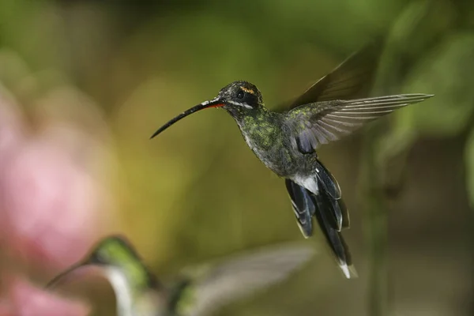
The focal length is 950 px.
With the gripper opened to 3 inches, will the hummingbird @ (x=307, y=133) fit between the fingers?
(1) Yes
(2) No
(2)

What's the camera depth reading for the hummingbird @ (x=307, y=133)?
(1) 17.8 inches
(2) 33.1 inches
(1)

